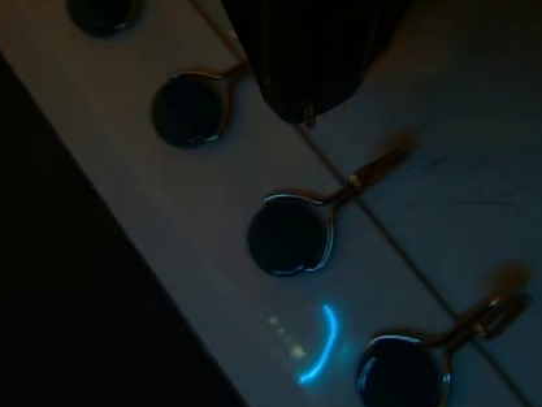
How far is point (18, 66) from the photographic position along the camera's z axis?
14.9cm

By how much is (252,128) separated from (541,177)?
2.76 inches

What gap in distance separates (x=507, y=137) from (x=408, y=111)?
24mm

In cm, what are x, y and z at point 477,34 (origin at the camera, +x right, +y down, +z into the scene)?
(5.0, -4.1, 12.4)

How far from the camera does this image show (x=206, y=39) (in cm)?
13.7

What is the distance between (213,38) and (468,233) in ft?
0.27

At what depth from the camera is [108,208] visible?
0.14 metres

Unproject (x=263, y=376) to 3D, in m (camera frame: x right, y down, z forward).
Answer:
(-0.002, 0.043, 0.132)

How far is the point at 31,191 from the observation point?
0.15 m

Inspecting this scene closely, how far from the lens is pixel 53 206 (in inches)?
5.75

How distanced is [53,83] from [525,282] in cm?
13.5

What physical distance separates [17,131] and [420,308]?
12.2 centimetres

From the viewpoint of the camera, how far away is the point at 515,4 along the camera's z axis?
0.403 ft

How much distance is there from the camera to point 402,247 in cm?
12.7

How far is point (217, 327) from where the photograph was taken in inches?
5.31

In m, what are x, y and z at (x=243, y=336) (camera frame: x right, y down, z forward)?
(-0.007, 0.034, 0.133)

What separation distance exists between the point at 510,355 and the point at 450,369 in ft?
0.05

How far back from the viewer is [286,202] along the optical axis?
130 mm
